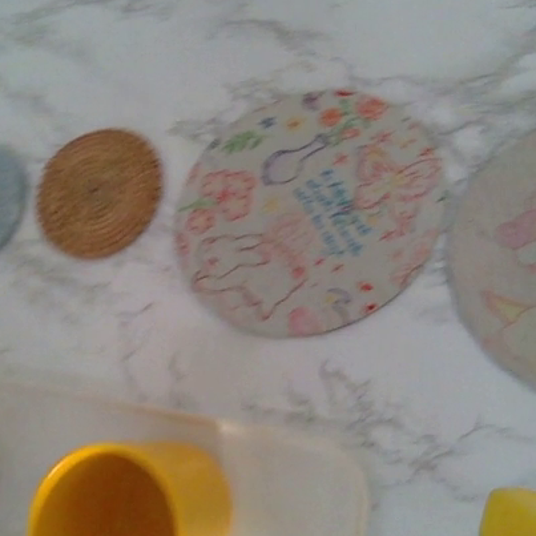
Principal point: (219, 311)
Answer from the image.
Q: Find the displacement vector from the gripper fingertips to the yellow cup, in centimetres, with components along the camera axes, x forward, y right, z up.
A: (23.3, -5.7, -9.8)
